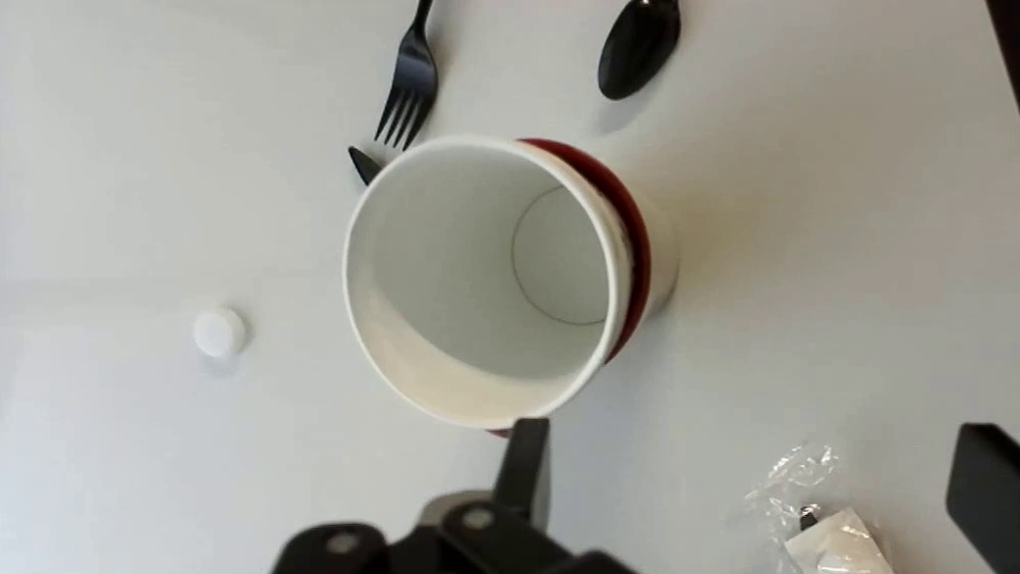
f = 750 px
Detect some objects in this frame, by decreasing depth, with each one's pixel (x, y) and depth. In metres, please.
- white round cap: [219, 332], 0.423 m
- black plastic fork: [414, 91], 0.368 m
- black plastic spoon: [646, 33], 0.330 m
- white paper cup: [487, 281], 0.302 m

